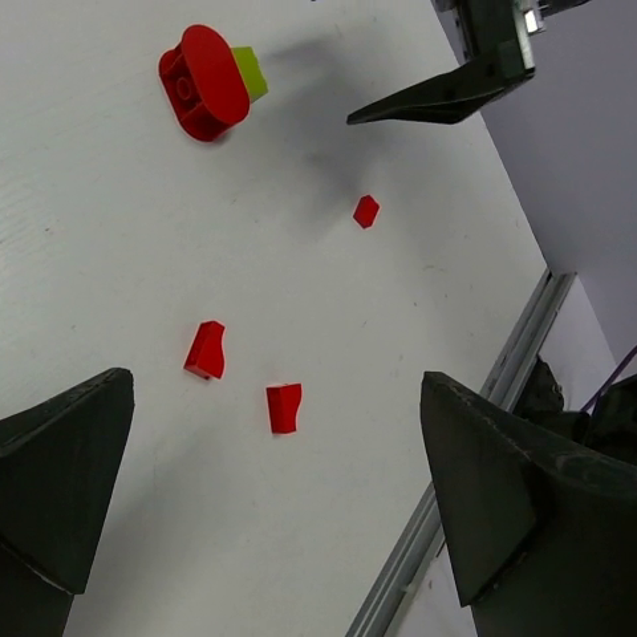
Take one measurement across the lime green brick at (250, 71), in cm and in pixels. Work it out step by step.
Physical span: about 3.4 cm
Edges: (241, 46), (260, 96)
Span in pixels = sqrt((260 - 241)^2 + (96 - 46)^2) = 53 px
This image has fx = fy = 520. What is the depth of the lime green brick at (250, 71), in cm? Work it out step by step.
Distance from the camera = focal length * physical span / span in pixels = 520 * 3.4 / 53 = 33.4 cm
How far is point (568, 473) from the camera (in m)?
0.075
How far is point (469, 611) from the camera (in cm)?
10.8
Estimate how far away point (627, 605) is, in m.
0.060
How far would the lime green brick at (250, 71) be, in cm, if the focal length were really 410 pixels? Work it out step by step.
Distance from the camera = focal length * physical span / span in pixels = 410 * 3.4 / 53 = 26.3 cm
